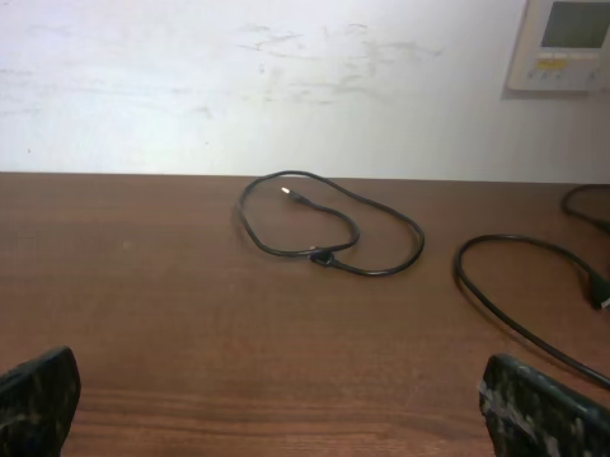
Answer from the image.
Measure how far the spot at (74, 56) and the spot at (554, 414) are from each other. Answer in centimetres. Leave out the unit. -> 62.8
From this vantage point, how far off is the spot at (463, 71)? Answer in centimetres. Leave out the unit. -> 56.4
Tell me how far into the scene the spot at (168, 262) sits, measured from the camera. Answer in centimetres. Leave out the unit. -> 42.6
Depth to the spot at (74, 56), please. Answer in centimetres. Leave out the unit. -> 52.6
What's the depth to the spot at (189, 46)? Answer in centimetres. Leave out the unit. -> 53.0
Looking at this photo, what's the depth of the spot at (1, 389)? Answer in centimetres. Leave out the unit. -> 7.0
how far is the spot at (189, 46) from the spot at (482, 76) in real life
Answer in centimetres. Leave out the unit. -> 39.3
